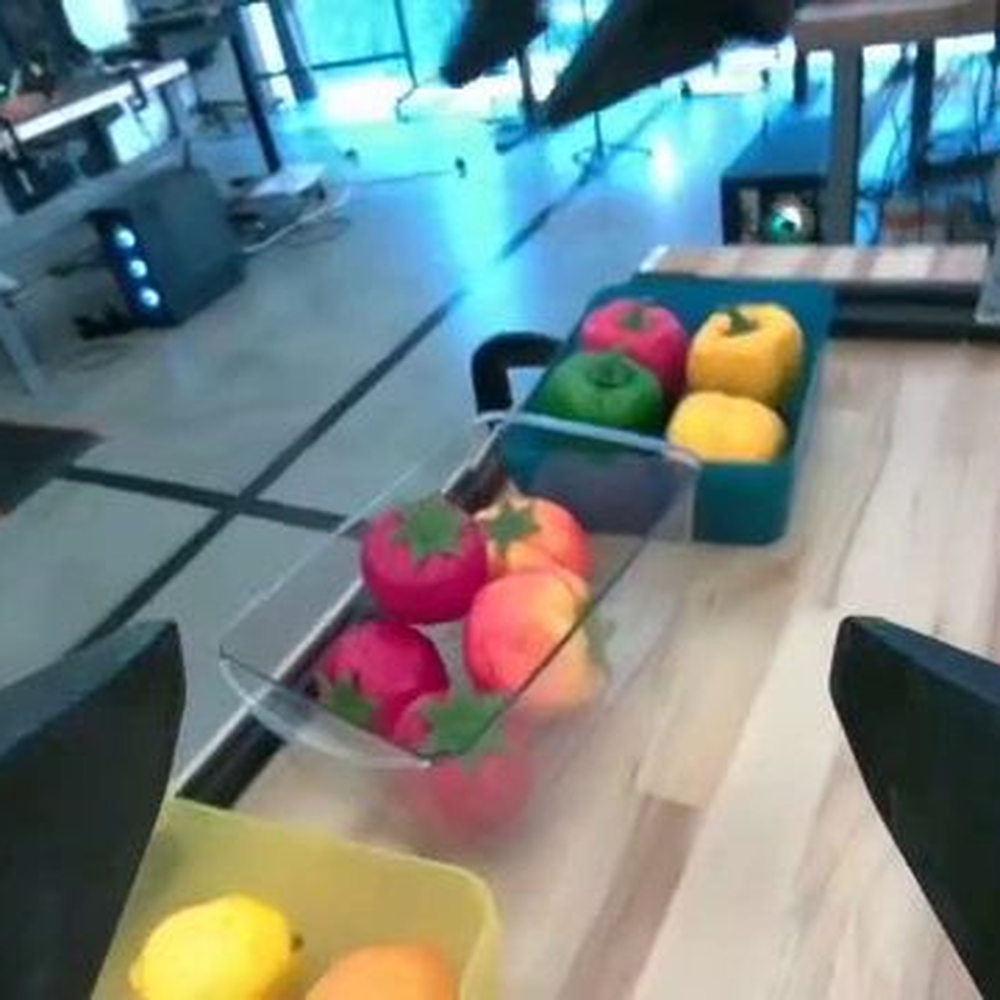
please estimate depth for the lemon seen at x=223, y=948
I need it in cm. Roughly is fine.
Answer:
37 centimetres.
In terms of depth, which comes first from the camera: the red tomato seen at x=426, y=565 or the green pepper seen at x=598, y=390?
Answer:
The red tomato.
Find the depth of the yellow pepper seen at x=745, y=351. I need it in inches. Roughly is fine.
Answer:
24 inches.
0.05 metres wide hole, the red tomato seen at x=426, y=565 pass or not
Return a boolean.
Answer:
False
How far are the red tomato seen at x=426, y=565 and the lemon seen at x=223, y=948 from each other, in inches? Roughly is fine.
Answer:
8 inches.
